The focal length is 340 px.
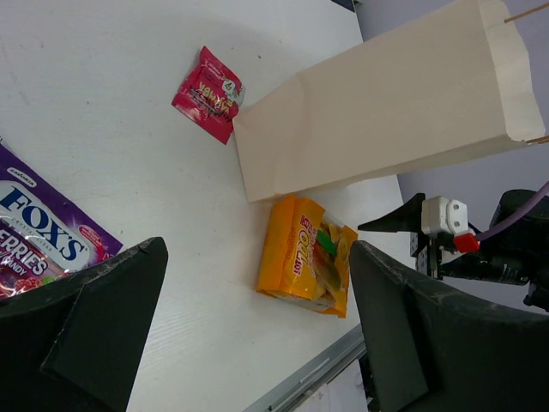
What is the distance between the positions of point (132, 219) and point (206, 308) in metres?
0.135

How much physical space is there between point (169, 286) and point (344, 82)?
0.292 metres

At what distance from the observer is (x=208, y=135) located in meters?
0.445

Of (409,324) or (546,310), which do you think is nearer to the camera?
(409,324)

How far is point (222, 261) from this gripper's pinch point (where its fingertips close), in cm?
28.7

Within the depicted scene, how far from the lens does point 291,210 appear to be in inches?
17.72

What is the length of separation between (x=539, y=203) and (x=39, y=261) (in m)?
0.498

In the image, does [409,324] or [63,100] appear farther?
[63,100]

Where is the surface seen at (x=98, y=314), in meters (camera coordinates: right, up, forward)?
(-0.047, -0.029, 0.093)

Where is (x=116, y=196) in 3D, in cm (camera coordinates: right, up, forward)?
(-15.8, 1.3, 35.0)

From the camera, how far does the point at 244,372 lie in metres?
0.421

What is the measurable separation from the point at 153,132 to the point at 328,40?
484 millimetres

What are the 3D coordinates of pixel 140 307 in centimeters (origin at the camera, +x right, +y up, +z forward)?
(-4.7, -3.6, 12.3)

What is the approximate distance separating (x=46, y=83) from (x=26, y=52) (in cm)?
3.1

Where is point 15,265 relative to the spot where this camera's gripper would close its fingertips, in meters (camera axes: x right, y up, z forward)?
(-0.189, -0.027, 0.107)

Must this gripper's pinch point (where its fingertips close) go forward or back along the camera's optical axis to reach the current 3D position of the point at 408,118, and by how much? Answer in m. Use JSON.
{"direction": "forward", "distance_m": 0.164}

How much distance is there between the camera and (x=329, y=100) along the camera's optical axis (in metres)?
0.373

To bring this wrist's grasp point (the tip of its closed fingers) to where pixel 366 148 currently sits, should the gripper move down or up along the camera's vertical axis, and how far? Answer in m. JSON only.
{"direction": "up", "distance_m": 0.079}

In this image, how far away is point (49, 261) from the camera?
0.276 m

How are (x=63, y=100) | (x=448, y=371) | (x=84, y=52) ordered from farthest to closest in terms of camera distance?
(x=84, y=52)
(x=63, y=100)
(x=448, y=371)

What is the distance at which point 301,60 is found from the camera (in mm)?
624

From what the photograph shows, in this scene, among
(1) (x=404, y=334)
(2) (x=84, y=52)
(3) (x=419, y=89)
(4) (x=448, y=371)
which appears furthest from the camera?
(2) (x=84, y=52)

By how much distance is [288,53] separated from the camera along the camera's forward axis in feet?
1.967

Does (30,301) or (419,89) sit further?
(419,89)

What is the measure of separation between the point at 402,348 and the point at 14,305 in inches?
3.80

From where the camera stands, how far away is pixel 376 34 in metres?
0.855

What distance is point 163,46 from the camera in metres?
0.421
